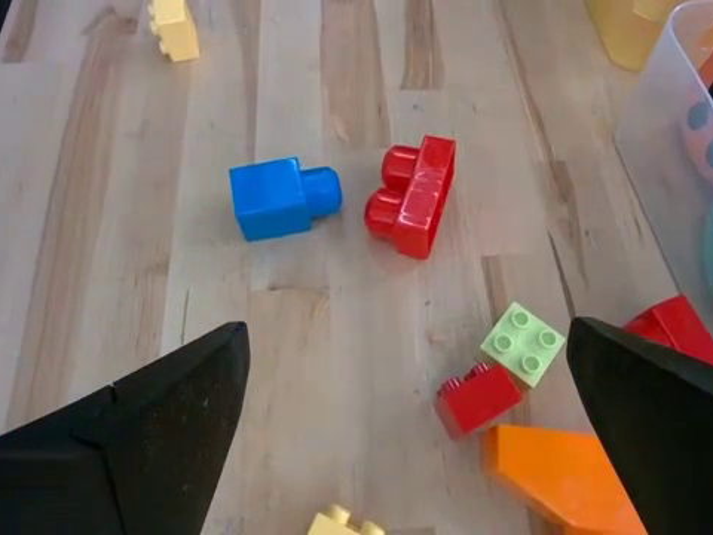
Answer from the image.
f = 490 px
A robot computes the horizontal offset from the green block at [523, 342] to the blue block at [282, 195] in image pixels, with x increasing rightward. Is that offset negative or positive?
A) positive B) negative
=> B) negative
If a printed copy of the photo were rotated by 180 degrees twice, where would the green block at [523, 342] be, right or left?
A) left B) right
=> B) right
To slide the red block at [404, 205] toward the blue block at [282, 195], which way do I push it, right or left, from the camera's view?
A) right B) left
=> B) left
